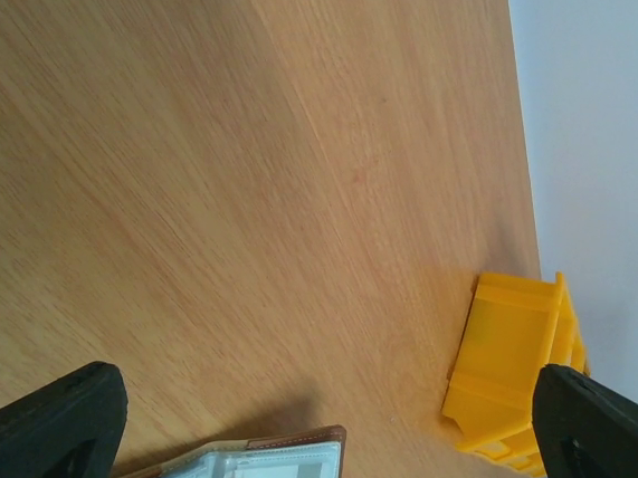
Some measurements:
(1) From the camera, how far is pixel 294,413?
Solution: Around 0.237 meters
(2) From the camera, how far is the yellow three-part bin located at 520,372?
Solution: Around 0.372 meters
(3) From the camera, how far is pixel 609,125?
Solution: Around 0.499 meters
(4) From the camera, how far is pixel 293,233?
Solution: Around 0.223 meters
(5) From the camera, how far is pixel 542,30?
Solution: Around 0.468 meters
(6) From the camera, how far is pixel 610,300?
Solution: Around 0.676 meters
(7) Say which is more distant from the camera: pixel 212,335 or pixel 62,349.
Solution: Pixel 212,335
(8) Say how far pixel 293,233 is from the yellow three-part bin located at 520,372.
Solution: Around 0.266 meters
